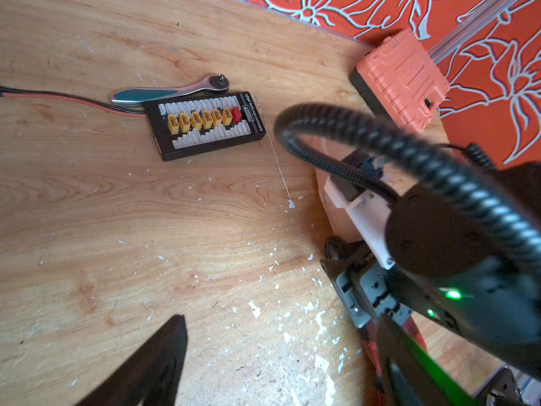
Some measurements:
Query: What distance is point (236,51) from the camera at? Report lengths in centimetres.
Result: 37.4
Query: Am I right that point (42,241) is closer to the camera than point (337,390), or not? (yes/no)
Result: Yes.
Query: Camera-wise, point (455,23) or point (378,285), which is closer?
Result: point (378,285)
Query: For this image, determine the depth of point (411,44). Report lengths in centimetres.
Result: 52.2
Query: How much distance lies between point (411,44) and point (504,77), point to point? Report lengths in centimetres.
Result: 26.7
